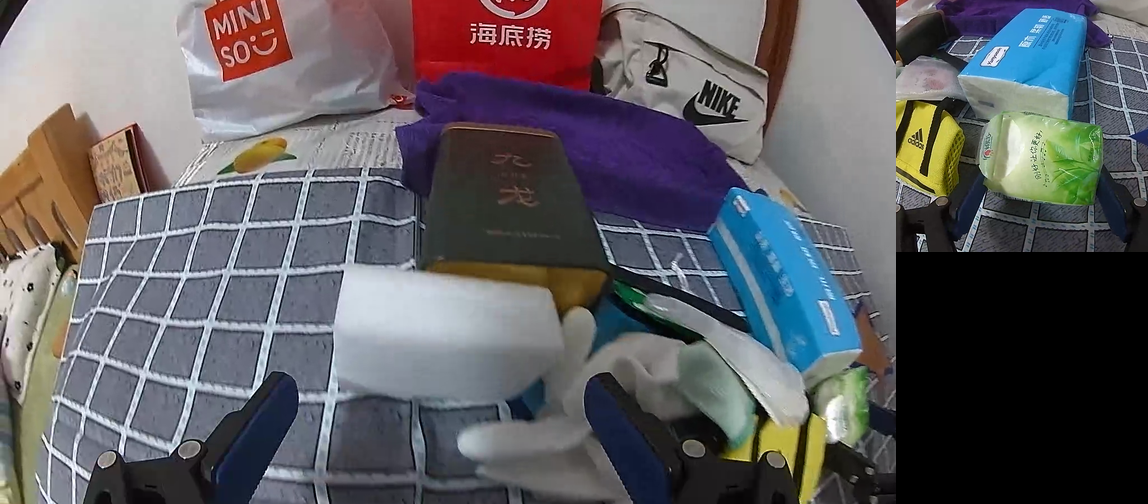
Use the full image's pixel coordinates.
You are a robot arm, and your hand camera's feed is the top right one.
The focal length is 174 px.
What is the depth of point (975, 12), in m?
0.33
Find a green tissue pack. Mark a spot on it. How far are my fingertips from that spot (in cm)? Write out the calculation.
Where the fingertips would meet: at (1042, 169), depth ≈ 12.9 cm
Green tissue pack: at (1043, 158), depth ≈ 9.7 cm
Forward = object depth − fingertip depth = 9.7 − 12.9 = -3.2 cm
Right of the fingertips ≈ 0.0 cm
Down from the fingertips ≈ -1.6 cm
Distance = √(forward² + right² + down²) = √((-3.2)² + 0.0² + (-1.6)²) = 3.6 cm
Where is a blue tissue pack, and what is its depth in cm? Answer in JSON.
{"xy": [1029, 61], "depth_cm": 12.2}
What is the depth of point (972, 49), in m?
0.24
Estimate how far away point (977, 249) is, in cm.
9.4
